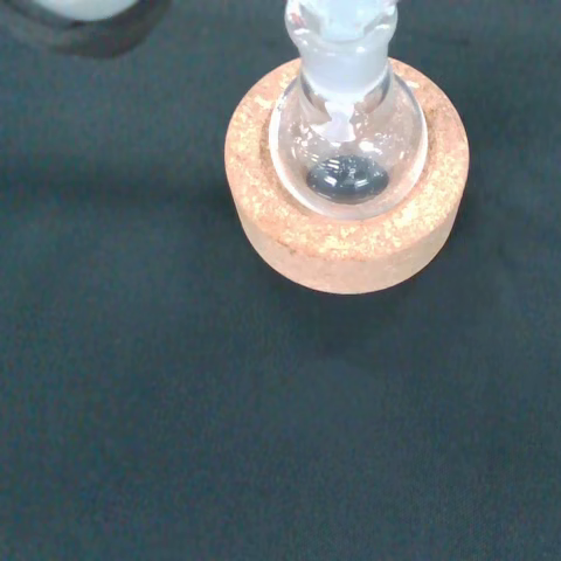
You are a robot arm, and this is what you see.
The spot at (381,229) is 0.03 m above the table.
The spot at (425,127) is 0.03 m above the table.
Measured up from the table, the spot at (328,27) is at 0.09 m.
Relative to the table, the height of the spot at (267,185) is 0.03 m.
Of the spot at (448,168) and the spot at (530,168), the spot at (530,168) is lower.
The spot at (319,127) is 0.05 m above the table.
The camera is 0.22 m above the table.
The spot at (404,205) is 0.03 m above the table.
